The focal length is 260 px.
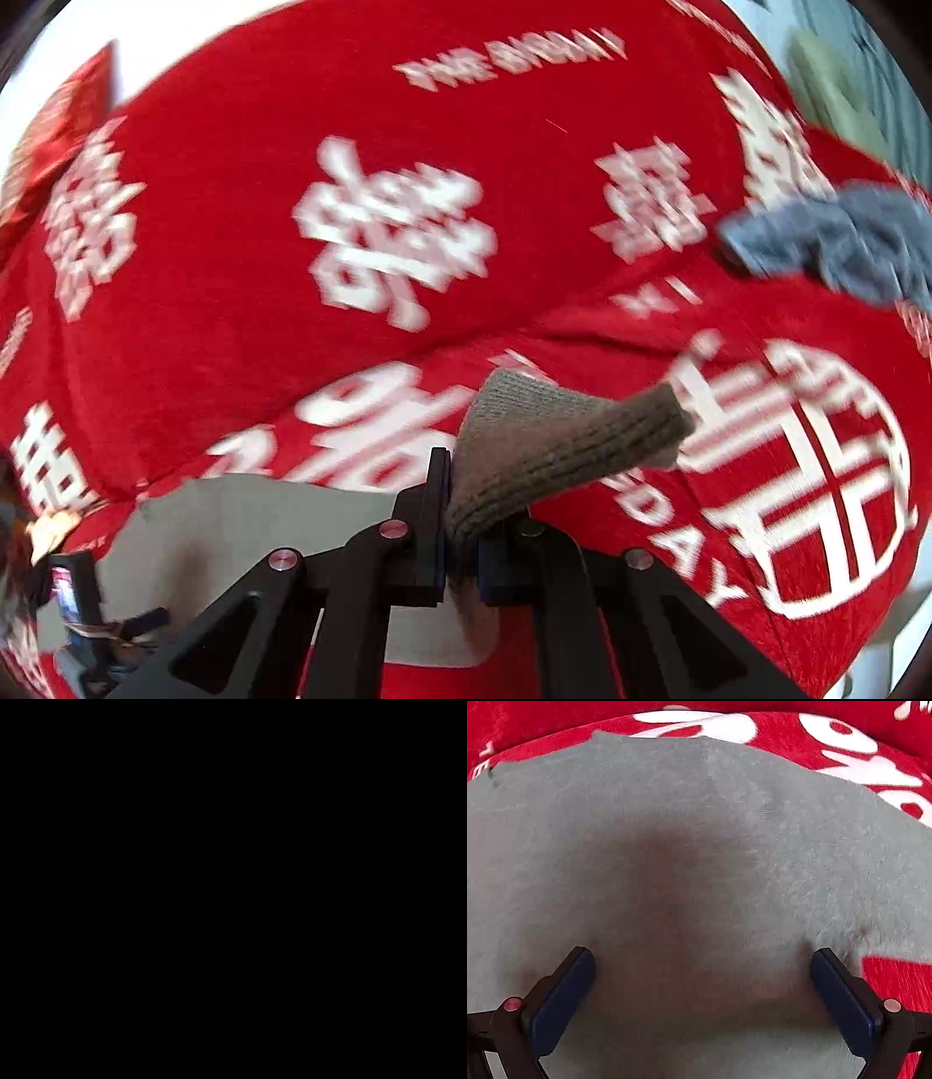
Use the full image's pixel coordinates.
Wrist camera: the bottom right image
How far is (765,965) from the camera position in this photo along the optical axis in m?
0.123

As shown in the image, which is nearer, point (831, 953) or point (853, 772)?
point (831, 953)

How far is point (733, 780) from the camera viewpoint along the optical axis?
6.95 inches

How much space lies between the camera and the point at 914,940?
131 millimetres

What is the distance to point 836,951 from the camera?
128mm

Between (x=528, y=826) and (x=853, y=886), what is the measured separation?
0.759 ft

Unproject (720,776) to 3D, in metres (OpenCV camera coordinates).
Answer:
(0.015, -0.083, 0.178)

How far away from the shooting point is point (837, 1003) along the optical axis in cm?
8.6

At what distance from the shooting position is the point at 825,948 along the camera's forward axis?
0.360 ft

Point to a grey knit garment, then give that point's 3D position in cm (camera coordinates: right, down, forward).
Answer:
(682, 857), at (-1.0, -1.9, 15.1)

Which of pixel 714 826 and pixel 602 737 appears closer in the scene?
pixel 714 826

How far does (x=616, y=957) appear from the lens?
124 mm

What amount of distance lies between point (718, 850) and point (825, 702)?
0.249 meters

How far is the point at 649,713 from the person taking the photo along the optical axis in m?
0.234

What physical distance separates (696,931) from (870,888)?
0.117m

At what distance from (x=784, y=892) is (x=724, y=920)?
0.123 ft

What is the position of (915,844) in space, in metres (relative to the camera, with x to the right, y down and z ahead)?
(0.186, -0.035, 0.165)

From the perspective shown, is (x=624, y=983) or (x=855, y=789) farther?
(x=855, y=789)
